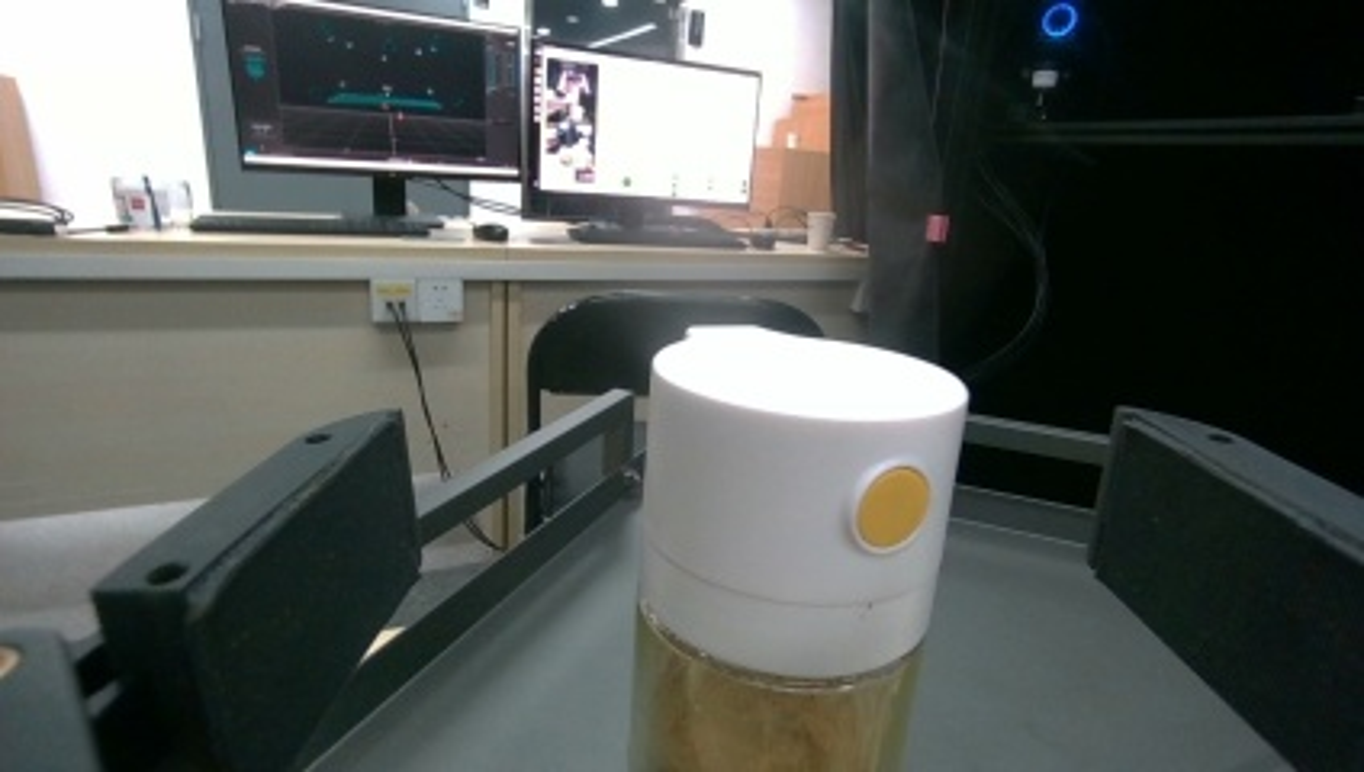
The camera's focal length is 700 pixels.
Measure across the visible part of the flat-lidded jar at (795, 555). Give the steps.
Physical span ≈ 5.8 cm
Opposite edges: (644, 546), (936, 565)
Apparent span = √((936 - 644)² + (565 - 546)²) = 293 px
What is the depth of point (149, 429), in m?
1.280
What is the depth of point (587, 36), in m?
3.507
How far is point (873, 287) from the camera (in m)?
1.601
